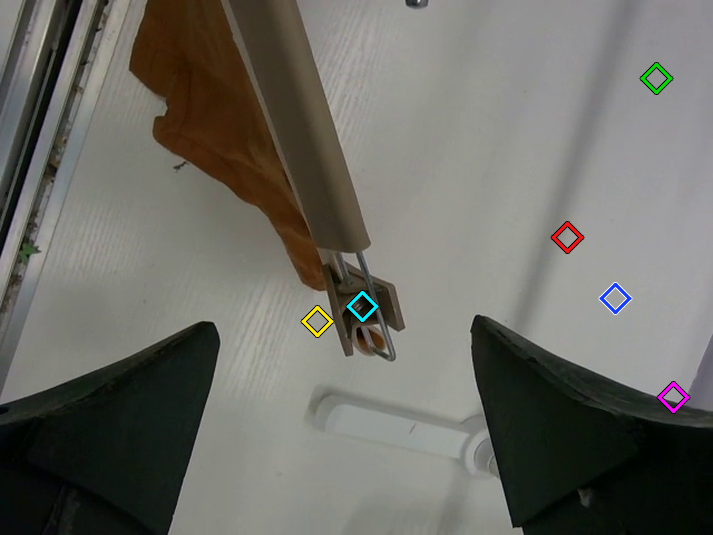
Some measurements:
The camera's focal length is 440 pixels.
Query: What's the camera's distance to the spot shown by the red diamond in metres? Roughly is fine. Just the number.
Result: 0.46
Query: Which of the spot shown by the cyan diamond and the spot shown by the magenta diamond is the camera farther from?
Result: spot shown by the magenta diamond
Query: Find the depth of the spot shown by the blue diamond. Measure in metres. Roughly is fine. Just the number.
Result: 0.49
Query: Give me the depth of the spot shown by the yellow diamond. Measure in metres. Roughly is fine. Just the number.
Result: 0.40
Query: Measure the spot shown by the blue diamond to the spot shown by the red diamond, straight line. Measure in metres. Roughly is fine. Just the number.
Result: 0.10
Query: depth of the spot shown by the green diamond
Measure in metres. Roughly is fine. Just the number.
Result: 0.46
